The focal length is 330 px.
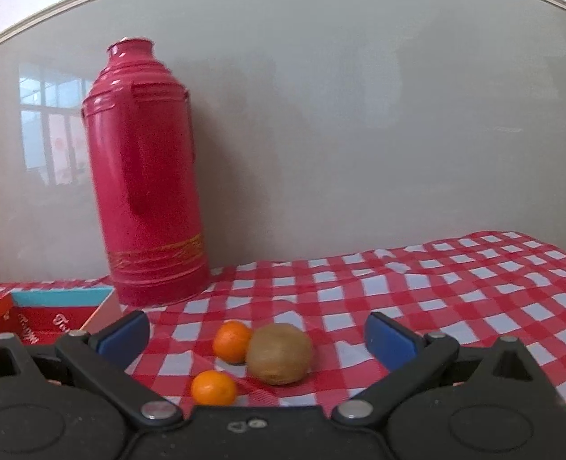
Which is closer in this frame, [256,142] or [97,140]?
[97,140]

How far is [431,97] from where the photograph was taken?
49.9 centimetres

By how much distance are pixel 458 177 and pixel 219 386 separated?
1.699 ft

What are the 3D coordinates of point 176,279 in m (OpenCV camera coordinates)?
(-0.134, 0.063, 0.404)

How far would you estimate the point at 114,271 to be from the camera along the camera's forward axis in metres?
0.401

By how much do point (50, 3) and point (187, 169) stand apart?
1.659ft

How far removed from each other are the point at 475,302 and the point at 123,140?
431 millimetres

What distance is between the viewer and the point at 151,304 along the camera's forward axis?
394 mm

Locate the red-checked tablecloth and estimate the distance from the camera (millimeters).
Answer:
(468, 290), 349 millimeters

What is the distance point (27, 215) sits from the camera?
1.683 feet

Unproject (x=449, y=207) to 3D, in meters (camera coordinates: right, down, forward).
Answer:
(0.296, -0.041, 0.539)

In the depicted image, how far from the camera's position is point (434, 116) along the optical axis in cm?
50.7

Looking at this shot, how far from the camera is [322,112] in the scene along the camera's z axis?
19.74 inches

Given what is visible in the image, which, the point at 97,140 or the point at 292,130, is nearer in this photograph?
the point at 97,140

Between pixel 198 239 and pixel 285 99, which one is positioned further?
pixel 285 99

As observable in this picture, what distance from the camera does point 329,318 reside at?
0.335 m

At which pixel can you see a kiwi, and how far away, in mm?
(279,354), 236 mm

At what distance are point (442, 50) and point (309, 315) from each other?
50.2 cm

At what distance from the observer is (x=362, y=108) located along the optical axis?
0.502 metres
